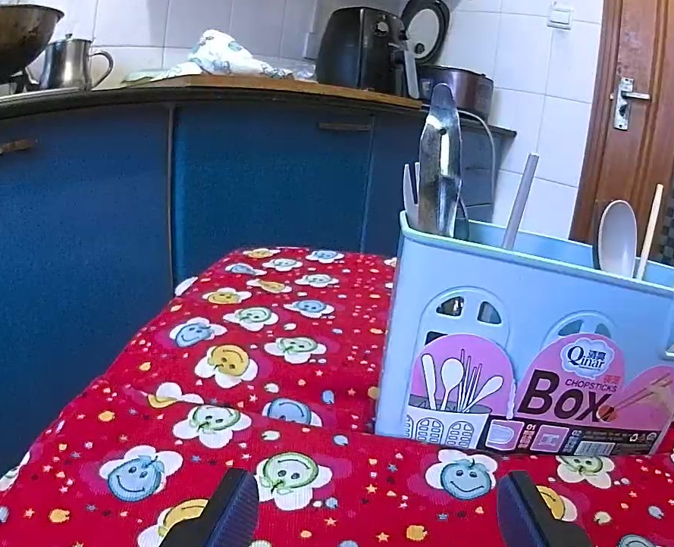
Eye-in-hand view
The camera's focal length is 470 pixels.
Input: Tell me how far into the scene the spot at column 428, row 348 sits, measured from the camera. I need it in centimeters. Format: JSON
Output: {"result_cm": 21.8}
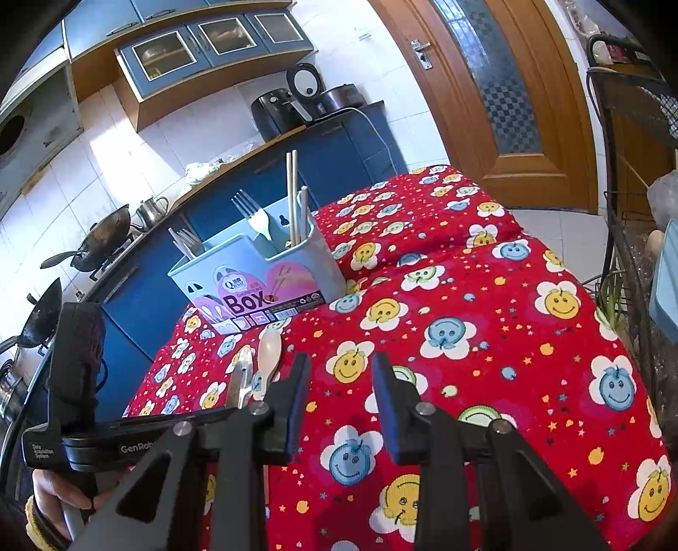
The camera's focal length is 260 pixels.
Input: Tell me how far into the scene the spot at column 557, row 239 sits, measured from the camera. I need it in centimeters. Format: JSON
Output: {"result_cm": 88.1}
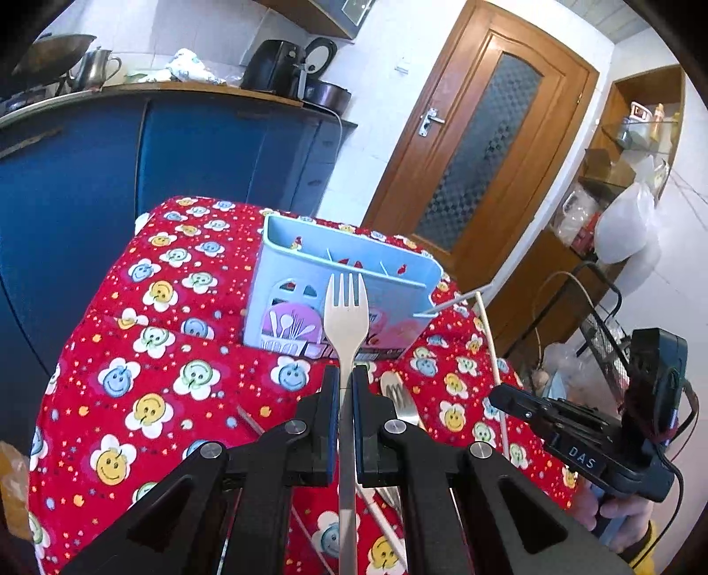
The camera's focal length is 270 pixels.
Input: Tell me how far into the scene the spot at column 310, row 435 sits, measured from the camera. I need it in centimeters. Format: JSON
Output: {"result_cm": 7.8}
